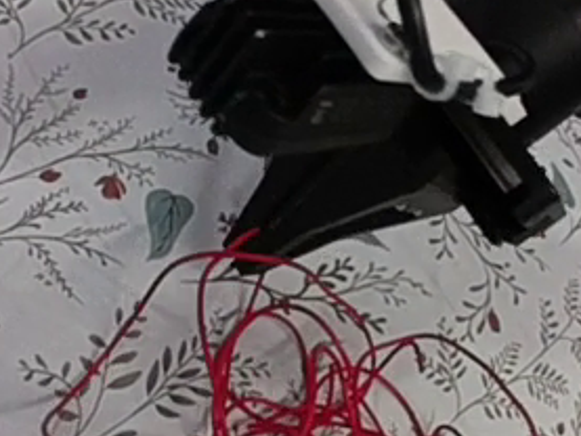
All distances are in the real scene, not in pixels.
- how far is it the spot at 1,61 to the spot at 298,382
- Somewhere around 0.178 meters.
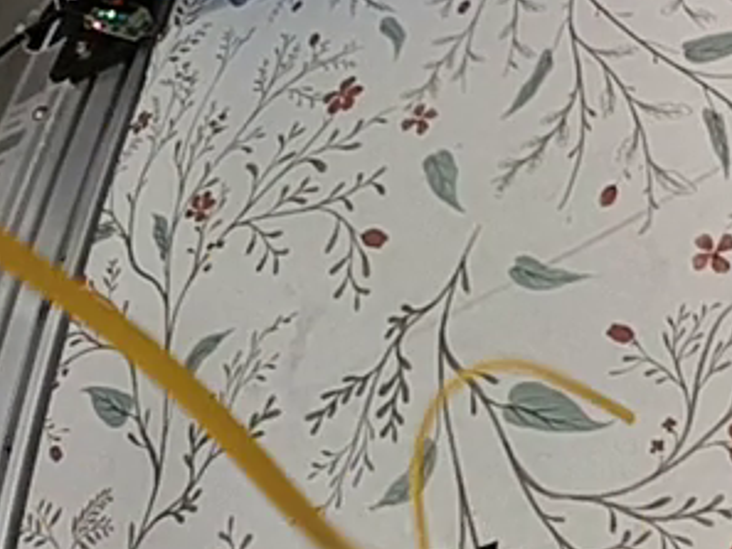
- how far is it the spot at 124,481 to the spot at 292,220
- Somewhere around 0.118 meters.
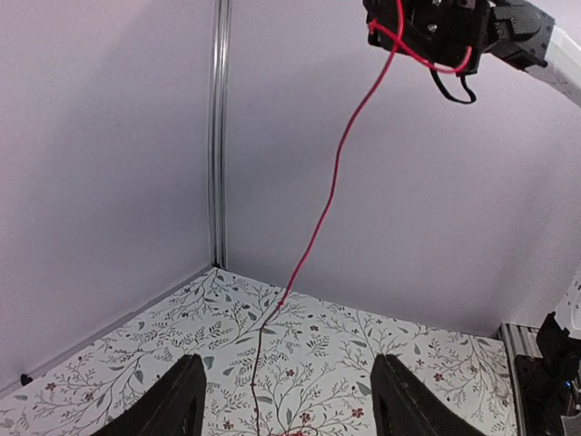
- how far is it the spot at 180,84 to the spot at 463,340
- Somewhere around 0.787 meters.
